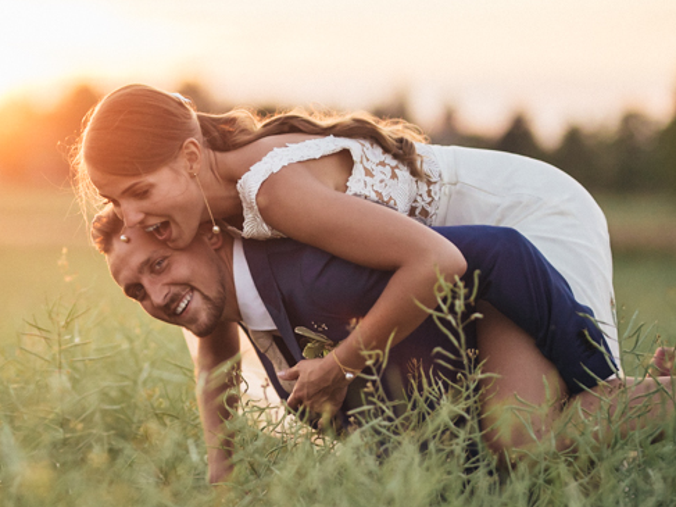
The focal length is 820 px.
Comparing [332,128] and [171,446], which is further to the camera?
[332,128]

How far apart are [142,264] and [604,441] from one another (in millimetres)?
1700

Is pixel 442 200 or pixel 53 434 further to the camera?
pixel 442 200

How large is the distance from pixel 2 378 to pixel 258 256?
1.42m

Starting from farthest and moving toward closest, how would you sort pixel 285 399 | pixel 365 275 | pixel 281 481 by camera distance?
pixel 285 399 → pixel 365 275 → pixel 281 481

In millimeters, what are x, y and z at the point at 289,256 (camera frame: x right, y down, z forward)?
(-179, 10, 3020)

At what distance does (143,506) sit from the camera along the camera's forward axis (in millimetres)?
2359

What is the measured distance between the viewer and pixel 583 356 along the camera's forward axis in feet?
9.35

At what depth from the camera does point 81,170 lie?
3272mm

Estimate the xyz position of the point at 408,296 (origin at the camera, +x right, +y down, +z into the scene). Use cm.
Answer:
(23, 14, 262)

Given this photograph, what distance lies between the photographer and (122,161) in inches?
114

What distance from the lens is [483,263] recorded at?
9.21ft

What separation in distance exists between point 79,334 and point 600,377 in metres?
2.24

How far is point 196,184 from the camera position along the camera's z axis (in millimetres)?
3011

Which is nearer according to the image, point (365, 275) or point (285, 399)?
point (365, 275)

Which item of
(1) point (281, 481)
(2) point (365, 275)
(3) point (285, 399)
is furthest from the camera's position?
(3) point (285, 399)

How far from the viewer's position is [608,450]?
251 cm

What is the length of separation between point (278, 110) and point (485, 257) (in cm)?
129

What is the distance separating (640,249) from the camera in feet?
86.9

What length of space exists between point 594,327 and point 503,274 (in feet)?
1.31

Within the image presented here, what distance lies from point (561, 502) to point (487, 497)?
20 centimetres

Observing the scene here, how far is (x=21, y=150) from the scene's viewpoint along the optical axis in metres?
57.0

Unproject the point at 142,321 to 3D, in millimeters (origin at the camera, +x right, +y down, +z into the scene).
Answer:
(-985, 342, 4145)
